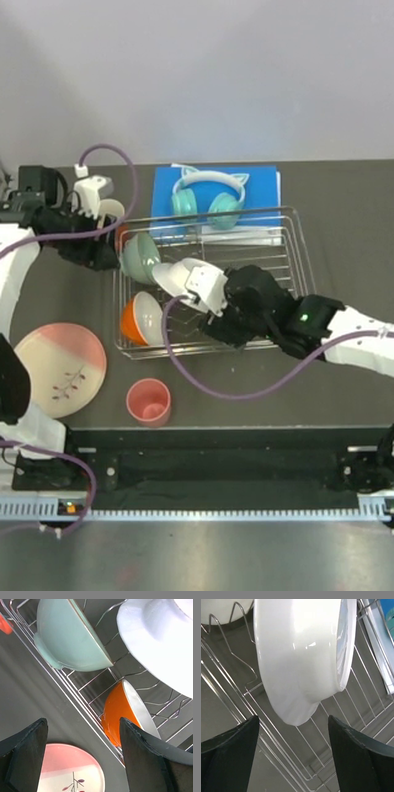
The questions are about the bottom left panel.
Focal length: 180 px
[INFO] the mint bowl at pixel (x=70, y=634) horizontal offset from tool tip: left by 0.5 inches
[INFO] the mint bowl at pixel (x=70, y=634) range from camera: 6.5 inches
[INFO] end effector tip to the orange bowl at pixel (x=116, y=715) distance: 3.2 inches
